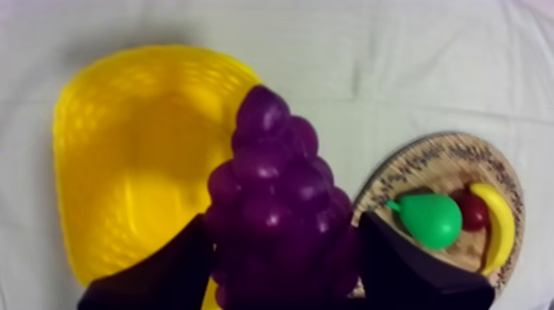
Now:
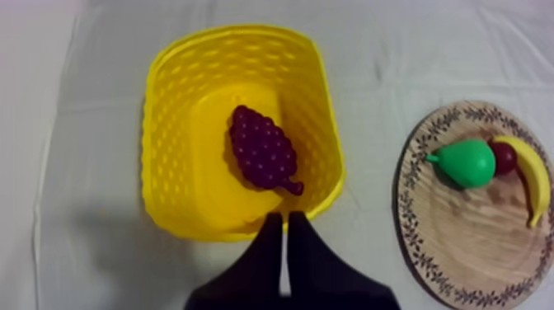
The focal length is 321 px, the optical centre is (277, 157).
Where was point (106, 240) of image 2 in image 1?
[50, 248]
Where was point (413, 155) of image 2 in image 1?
[372, 198]
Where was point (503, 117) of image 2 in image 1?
[491, 158]
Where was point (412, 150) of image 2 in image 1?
[373, 192]
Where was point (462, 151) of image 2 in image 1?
[428, 212]
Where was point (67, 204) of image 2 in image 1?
[10, 208]
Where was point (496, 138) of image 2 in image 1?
[474, 184]
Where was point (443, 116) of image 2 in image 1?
[422, 153]
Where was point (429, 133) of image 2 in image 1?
[399, 173]
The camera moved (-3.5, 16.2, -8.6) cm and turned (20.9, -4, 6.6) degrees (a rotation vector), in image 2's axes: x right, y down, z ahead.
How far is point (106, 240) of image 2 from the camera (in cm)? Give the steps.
In image 1: (50, 248)
Lens distortion: too large to triangulate
Depth by eye: about 37.4 cm
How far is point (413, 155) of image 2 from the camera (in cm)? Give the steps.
In image 1: (372, 198)
Lens distortion: too large to triangulate
Depth by eye: about 40.5 cm
